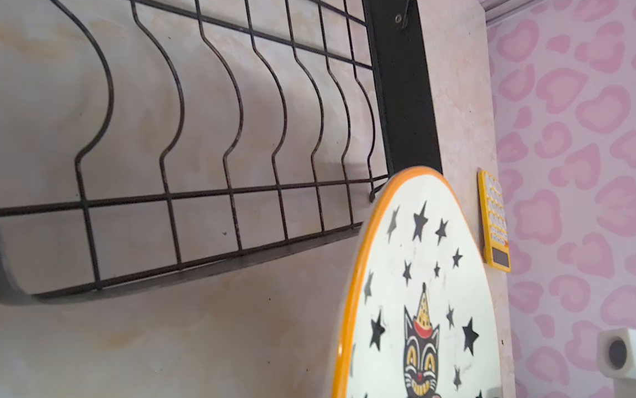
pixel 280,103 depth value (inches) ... 10.8
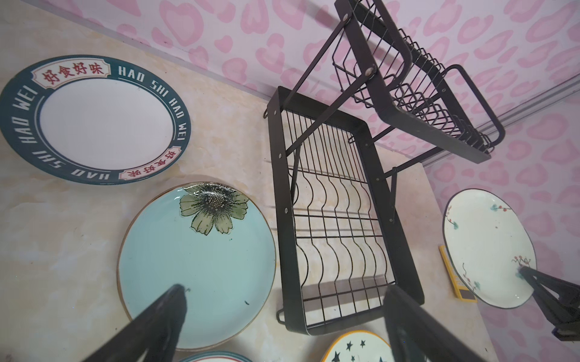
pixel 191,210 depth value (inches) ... 11.7
